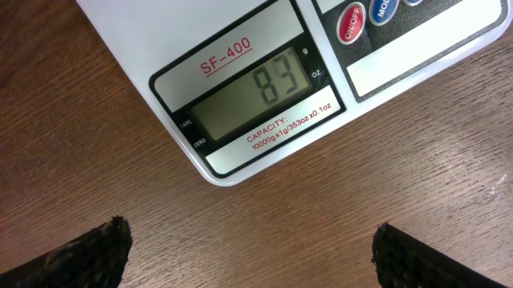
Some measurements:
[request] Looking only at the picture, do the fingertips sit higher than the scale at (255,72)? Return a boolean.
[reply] False
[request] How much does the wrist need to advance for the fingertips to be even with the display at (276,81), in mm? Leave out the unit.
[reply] 41
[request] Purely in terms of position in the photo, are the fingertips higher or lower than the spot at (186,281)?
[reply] Higher
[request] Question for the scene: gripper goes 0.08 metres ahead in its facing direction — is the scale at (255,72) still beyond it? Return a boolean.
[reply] False
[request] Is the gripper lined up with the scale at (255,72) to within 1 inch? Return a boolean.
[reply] False
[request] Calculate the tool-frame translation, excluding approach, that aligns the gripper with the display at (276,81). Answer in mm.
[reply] right 9 and up 48
